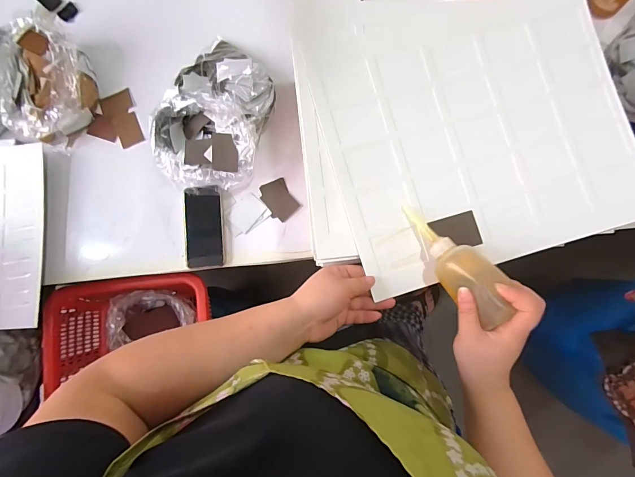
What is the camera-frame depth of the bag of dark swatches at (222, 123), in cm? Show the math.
Opposite edges: (150, 142), (257, 142)
Real size parallel to the image plane ≈ 19.9 cm
Size in pixels = 257 - 150 = 107 px
Focal length ≈ 350 px
Distance from the camera = focal length * real size / size in pixels = 350 * 19.9 / 107 = 65.1 cm
